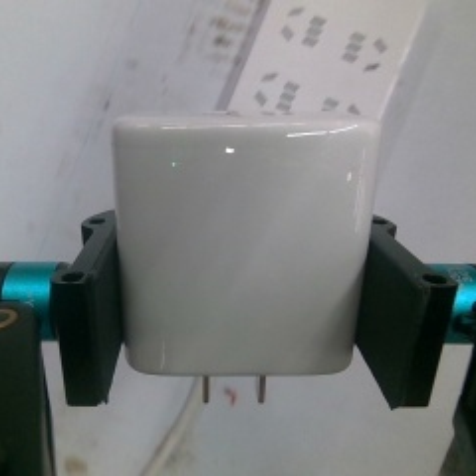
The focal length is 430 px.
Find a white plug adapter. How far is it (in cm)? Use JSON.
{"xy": [244, 189], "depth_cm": 8.3}
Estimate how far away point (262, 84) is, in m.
0.253
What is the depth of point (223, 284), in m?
0.088
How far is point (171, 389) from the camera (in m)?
0.282
